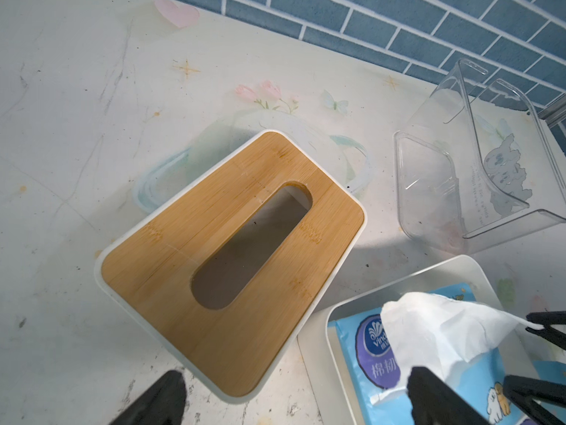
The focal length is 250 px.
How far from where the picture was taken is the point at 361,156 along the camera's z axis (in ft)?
1.082

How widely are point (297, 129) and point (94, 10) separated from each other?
254 millimetres

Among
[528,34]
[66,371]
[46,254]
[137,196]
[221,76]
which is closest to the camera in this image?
[66,371]

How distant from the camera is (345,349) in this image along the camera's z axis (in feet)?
0.495

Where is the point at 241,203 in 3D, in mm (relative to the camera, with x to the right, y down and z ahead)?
(-30, -5, 186)

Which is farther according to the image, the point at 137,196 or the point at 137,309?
the point at 137,196

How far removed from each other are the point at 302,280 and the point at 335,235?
0.045m

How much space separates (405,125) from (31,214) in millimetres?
447

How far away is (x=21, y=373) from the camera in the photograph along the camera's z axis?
0.519ft

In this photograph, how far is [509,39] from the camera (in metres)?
0.439

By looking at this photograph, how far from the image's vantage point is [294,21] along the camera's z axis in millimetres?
409

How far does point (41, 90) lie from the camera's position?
9.71 inches

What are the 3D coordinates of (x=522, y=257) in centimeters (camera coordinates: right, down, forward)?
(35.3, 6.2, 34.2)

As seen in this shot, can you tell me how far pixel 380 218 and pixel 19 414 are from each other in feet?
1.075

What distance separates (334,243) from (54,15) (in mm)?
362

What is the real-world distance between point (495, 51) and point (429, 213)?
1.204 ft

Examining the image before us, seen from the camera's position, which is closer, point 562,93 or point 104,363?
point 104,363

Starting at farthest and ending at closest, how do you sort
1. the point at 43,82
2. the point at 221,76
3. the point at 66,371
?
the point at 221,76 > the point at 43,82 > the point at 66,371

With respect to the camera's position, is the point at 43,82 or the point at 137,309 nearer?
the point at 137,309

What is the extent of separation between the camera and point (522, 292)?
0.314m

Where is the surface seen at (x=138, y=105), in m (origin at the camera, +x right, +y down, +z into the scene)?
(-0.144, -0.099, 0.267)

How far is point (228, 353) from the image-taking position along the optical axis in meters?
0.143

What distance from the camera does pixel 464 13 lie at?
15.88 inches
